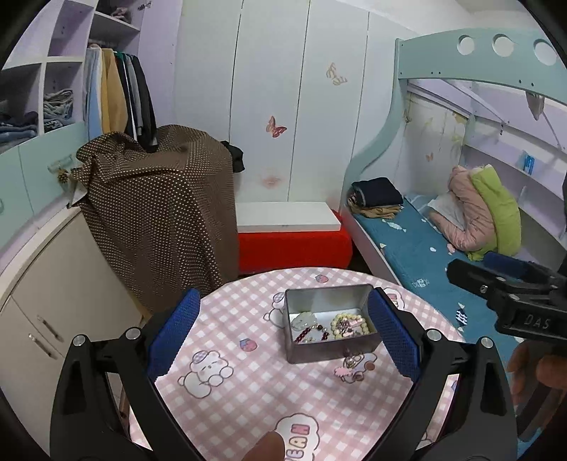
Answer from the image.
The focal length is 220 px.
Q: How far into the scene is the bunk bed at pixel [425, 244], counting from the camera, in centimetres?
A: Around 104.1 centimetres
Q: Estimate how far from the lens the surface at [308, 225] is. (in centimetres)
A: Around 122.0 centimetres
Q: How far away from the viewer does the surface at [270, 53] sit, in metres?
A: Around 0.947 metres
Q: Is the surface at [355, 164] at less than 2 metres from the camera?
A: Yes
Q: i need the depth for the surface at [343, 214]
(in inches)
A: Around 57.4 inches
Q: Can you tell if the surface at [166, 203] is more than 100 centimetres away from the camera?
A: No
